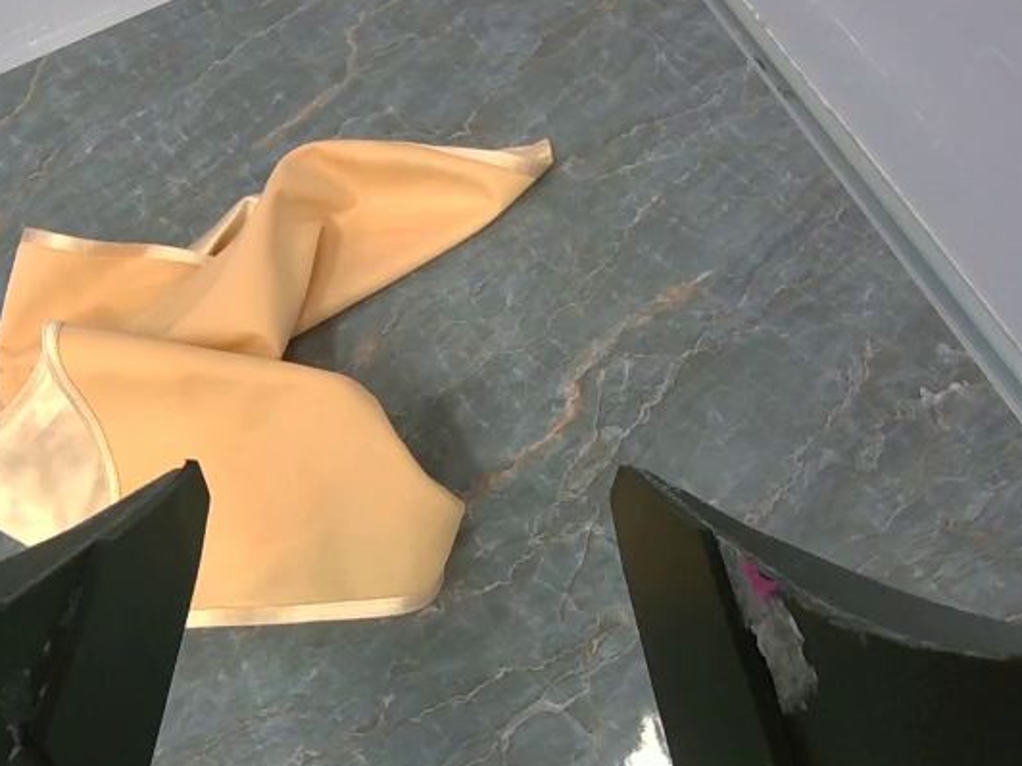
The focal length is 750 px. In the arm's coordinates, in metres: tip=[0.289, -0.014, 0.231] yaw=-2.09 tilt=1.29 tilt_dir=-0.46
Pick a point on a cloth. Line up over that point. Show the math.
Cloth: pixel (137, 352)
Spot straight below the gripper: (511, 616)
Error right in the image ≈ -0.158 m
Error up in the image ≈ 0.113 m
Image right, in the arm's axes = (cos(yaw), sin(yaw)) = (cos(-2.09), sin(-2.09)) = (-0.496, -0.868)
Image up, in the arm's axes = (-sin(yaw), cos(yaw)) = (0.868, -0.496)
Move = error right × image right + error up × image up = -0.158 × (-0.496, -0.868) + 0.113 × (0.868, -0.496) = (0.176, 0.081) m
Target = tip + move = (0.289, -0.014) + (0.176, 0.081) = (0.465, 0.067) m
Distance to move = √(0.176² + 0.081²) = 0.194 m
Already lined up (within 0.02 m)? 0.194 ≥ 0.02, so no
